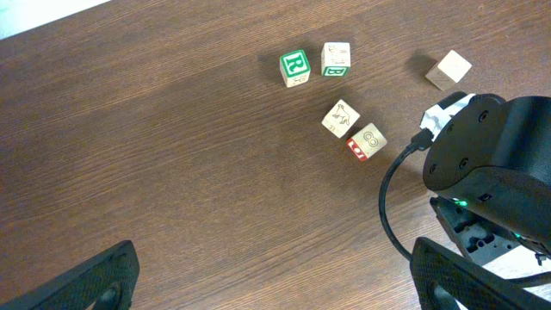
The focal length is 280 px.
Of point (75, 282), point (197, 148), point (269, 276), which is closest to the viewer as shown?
point (75, 282)

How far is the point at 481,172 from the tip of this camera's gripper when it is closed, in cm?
10.5

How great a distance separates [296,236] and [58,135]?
33.2cm

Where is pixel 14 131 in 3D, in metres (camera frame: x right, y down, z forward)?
(-0.341, -0.032, 0.360)

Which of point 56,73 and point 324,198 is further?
point 56,73

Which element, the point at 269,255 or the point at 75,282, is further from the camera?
the point at 269,255

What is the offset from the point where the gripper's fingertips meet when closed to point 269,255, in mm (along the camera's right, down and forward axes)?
(-7, 86, 238)

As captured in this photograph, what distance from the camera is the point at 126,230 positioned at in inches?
13.40

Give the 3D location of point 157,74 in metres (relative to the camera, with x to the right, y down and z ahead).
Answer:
(-0.158, -0.107, 0.368)

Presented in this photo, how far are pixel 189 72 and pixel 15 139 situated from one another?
242 mm

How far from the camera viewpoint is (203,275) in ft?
1.088

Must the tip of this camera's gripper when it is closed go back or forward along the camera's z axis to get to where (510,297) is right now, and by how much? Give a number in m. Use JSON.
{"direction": "back", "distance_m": 0.035}

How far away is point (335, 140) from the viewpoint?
0.352 m

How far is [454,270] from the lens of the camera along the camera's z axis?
7.3 cm

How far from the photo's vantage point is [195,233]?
33.9cm

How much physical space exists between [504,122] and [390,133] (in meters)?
0.234

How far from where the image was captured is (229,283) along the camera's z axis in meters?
0.330

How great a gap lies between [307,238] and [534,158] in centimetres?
25.4

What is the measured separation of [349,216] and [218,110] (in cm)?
21.1

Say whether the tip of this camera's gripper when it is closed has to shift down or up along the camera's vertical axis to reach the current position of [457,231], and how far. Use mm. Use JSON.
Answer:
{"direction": "down", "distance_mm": 29}

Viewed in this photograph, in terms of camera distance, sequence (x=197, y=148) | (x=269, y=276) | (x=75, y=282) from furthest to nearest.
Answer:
(x=197, y=148) > (x=269, y=276) > (x=75, y=282)

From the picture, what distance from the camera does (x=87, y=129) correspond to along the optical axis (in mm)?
359

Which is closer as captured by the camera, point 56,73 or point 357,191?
point 357,191

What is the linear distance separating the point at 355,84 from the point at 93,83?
1.132ft

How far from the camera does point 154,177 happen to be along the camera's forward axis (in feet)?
1.145

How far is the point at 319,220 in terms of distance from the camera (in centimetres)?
33.9

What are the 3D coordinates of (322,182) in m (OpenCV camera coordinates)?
(0.057, 0.034, 0.345)
